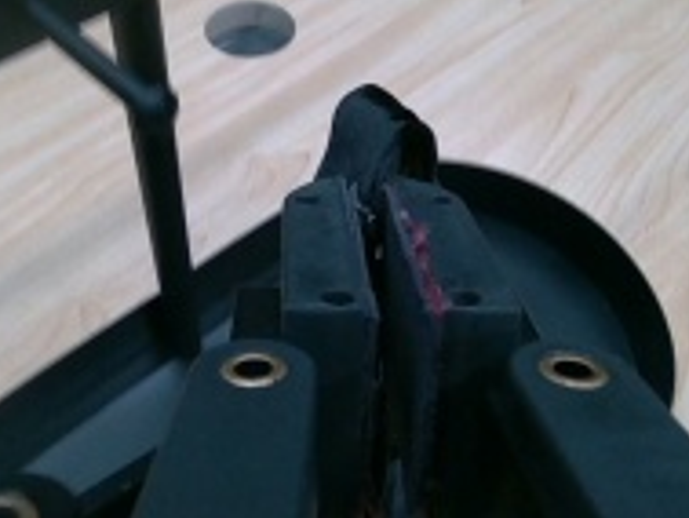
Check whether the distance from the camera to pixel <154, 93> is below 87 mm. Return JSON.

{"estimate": false}

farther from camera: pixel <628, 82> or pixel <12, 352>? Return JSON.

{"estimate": "pixel <628, 82>"}

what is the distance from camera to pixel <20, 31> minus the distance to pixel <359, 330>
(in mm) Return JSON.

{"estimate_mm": 59}

